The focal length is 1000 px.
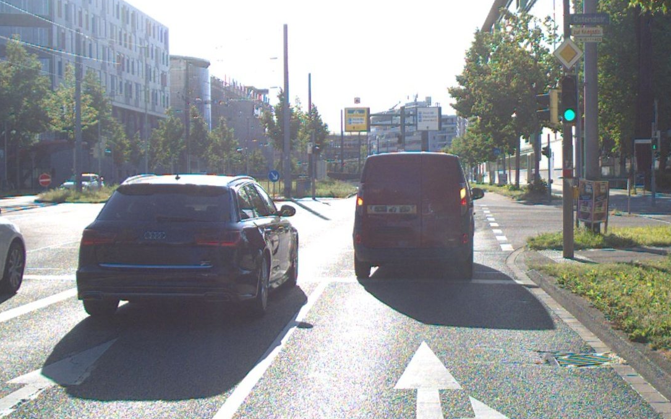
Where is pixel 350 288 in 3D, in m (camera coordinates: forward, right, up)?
(13.32, 0.21, -1.00)

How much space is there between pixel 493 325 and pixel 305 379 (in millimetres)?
2980

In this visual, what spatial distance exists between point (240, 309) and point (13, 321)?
8.01ft

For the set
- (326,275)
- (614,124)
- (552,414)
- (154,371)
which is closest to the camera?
(552,414)

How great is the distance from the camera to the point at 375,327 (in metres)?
9.85

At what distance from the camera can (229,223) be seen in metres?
9.41

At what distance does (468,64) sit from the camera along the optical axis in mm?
57823

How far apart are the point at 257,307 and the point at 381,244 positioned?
4087 millimetres

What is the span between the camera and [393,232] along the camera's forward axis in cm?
1389

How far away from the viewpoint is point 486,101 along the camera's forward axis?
190 feet

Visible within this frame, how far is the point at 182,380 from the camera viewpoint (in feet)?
24.9

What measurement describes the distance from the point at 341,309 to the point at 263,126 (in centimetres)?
5917

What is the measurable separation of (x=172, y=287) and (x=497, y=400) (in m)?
3.59

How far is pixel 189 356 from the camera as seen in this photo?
8.63 m

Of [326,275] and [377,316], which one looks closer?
[377,316]

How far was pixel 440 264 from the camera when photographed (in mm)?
14040

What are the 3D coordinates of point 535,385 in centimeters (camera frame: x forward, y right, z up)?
(713, 144, -121)

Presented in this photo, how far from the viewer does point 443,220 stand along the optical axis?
13782mm

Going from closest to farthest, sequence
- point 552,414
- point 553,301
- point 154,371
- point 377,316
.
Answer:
point 552,414 → point 154,371 → point 377,316 → point 553,301

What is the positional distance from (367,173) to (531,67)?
43859 millimetres

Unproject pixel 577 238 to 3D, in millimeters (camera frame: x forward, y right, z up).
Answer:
(20259, 4973, -581)

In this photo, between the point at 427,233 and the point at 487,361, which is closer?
the point at 487,361

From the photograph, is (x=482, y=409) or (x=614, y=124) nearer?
(x=482, y=409)
